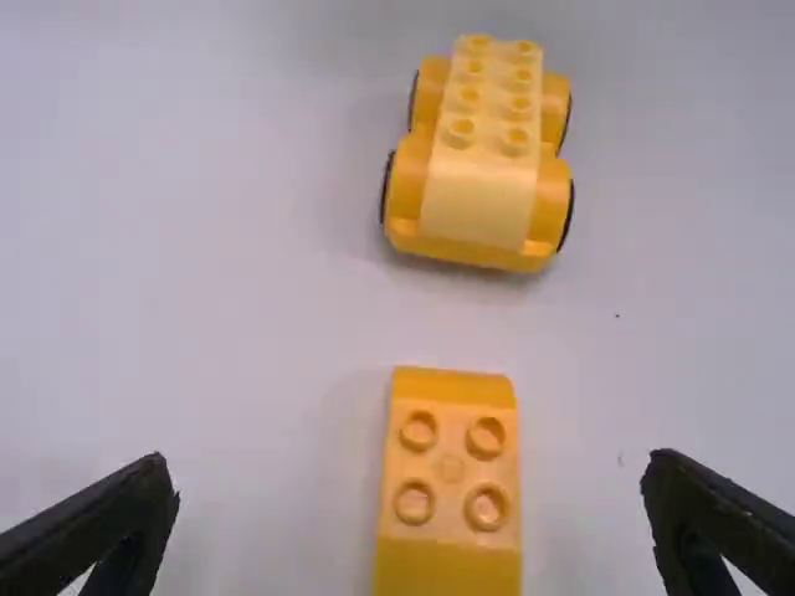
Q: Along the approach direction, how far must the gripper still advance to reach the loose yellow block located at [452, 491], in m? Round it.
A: 0.01
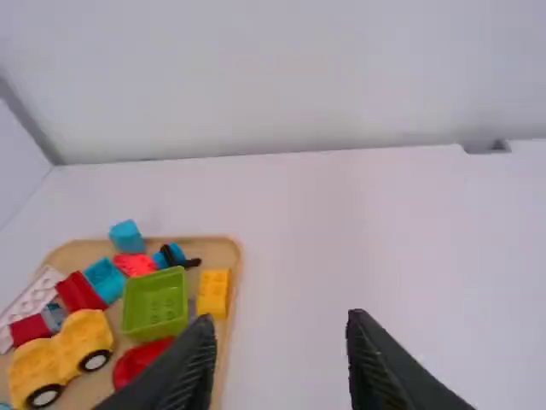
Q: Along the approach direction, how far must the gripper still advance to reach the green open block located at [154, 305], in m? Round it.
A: 0.19
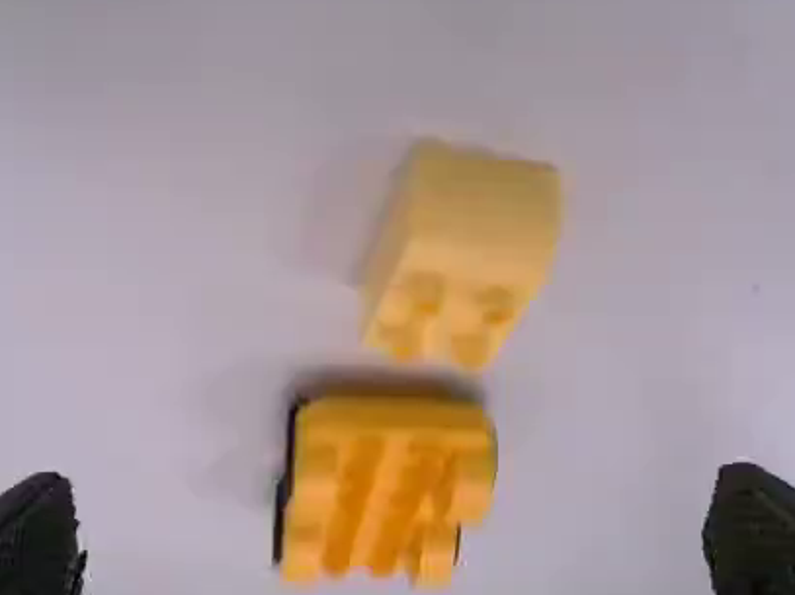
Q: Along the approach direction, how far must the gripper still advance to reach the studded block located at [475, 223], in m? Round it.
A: 0.07
